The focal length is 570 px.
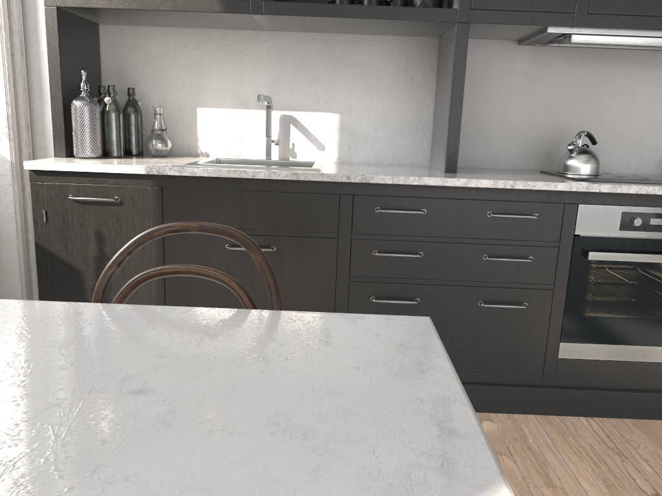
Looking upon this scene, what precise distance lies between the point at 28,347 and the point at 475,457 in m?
0.66

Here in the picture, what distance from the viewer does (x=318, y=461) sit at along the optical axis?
1.98 ft

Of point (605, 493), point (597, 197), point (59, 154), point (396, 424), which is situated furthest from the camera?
point (59, 154)

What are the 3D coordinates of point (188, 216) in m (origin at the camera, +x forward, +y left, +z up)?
(2.19, 0.54, 0.14)

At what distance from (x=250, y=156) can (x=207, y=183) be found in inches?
24.4

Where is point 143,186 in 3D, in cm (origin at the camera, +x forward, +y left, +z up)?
(217, 71, 25)

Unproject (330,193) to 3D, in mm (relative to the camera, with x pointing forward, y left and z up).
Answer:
(2166, 4, 225)

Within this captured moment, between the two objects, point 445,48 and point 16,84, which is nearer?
point 445,48

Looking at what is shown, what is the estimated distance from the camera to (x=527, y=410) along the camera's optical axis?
2335 millimetres

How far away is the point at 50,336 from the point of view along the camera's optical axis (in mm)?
913

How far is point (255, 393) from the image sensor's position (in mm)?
748

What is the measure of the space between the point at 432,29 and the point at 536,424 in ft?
5.46

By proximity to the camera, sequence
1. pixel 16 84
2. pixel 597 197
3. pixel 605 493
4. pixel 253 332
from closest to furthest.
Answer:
pixel 253 332 → pixel 605 493 → pixel 597 197 → pixel 16 84

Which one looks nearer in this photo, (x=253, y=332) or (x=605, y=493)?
(x=253, y=332)

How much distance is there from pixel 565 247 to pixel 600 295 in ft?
0.80

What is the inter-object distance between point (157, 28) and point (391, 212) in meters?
1.42

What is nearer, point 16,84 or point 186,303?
point 186,303

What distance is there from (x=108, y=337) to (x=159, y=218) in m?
1.34

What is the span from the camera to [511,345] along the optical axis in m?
2.29

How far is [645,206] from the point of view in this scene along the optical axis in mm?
2163

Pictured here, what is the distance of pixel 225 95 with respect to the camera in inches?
106

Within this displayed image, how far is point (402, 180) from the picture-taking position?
2.12 metres

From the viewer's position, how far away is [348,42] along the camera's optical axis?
2622mm
